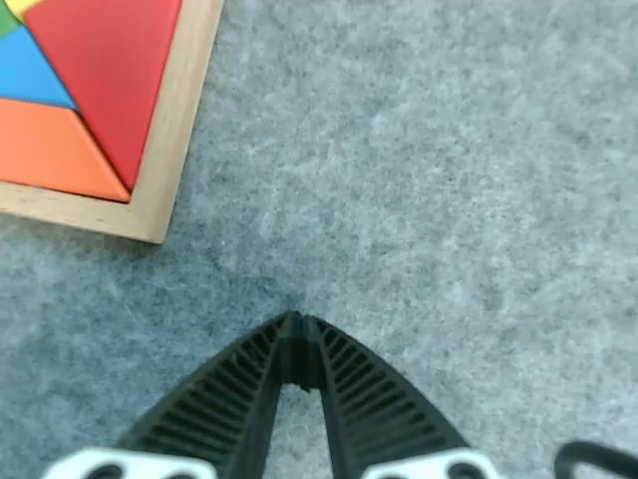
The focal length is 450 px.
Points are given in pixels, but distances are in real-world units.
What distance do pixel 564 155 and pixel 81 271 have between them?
0.154m

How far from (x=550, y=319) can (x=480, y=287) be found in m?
0.022

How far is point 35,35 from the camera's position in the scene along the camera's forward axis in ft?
0.461

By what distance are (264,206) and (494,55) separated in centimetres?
8.9

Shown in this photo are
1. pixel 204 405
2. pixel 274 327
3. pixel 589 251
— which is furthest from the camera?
pixel 589 251

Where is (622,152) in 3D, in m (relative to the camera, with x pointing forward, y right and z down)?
(0.141, 0.091, -0.027)

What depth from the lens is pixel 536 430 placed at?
5.13 inches

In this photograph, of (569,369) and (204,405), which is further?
(569,369)

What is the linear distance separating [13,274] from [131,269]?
3.7cm

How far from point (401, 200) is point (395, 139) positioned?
2.0cm

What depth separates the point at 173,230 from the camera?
141 millimetres

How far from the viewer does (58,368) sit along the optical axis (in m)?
0.135

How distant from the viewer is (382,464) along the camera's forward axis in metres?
0.076

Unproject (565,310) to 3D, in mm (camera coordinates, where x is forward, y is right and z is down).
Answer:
(135, 70, 21)

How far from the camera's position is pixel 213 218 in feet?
0.461

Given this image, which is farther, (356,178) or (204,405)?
(356,178)

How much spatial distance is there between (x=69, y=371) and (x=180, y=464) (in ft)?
0.269

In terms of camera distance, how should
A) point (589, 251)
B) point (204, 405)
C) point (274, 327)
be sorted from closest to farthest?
point (204, 405) → point (274, 327) → point (589, 251)

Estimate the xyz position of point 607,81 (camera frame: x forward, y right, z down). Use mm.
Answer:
(144, 89, -51)

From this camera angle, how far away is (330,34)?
0.489ft

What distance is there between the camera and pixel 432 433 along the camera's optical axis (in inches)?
3.24

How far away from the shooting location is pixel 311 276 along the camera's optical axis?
137 mm

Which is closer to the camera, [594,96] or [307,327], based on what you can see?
[307,327]
